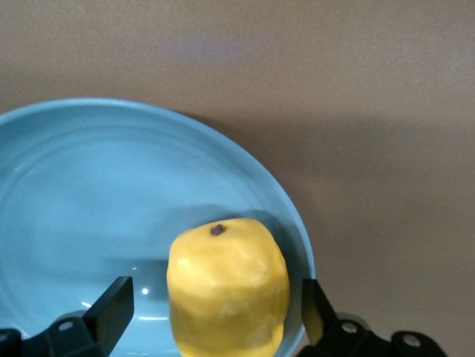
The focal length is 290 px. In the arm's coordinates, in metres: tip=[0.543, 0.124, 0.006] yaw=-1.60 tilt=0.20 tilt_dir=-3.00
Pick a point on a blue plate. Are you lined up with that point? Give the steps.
Blue plate: pixel (106, 178)
Where the gripper would land: (220, 284)
Error right in the image ≈ -0.057 m
Error up in the image ≈ 0.063 m
Image right, in the arm's axes = (cos(yaw), sin(yaw)) = (cos(-1.60), sin(-1.60)) = (-0.029, -1.000)
Image up, in the arm's axes = (-sin(yaw), cos(yaw)) = (1.000, -0.029)
Move = error right × image right + error up × image up = -0.057 × (-0.029, -1.000) + 0.063 × (1.000, -0.029) = (0.065, 0.055) m
Target = tip + move = (0.543, 0.124) + (0.065, 0.055) = (0.608, 0.179) m
Distance to move = √(0.065² + 0.055²) = 0.085 m
Lined up (within 0.02 m)? 0.085 ≥ 0.02, so no
